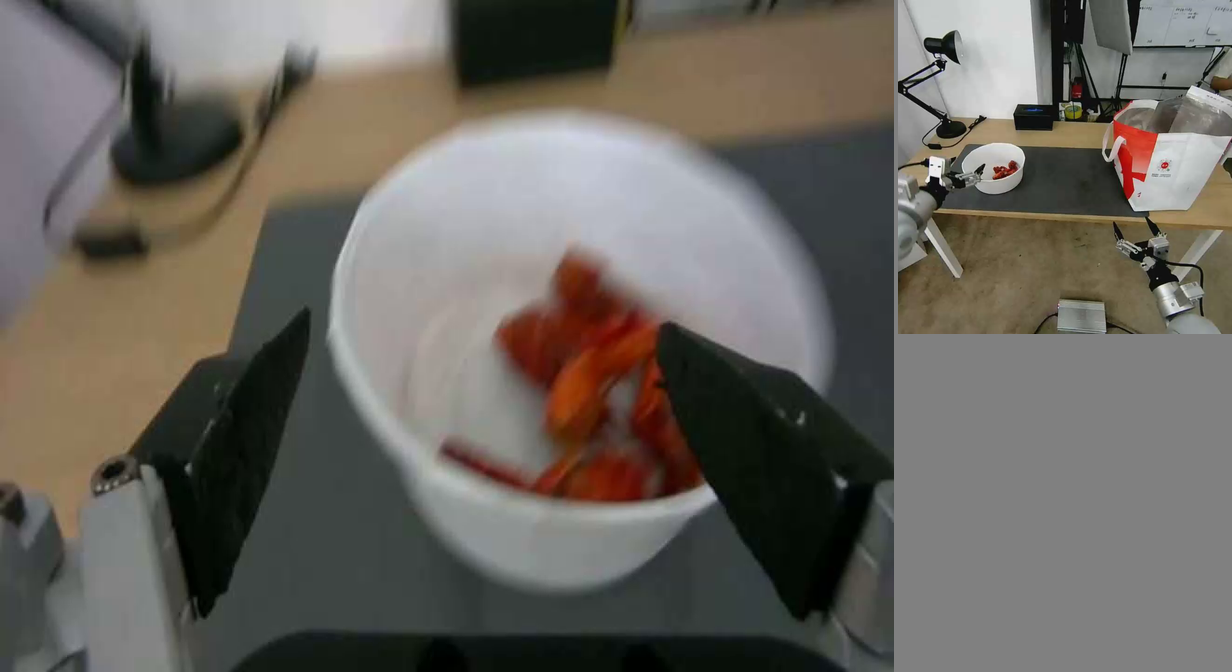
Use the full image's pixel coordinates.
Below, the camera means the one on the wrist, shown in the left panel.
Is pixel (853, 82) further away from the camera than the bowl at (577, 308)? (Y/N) Y.
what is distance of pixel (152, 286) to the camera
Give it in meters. 0.406
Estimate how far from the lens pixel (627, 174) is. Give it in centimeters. 29.8
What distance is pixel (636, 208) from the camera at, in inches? 11.8
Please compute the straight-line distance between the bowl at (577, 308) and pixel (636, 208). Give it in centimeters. 6.2
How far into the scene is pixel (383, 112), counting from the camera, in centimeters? 57.6
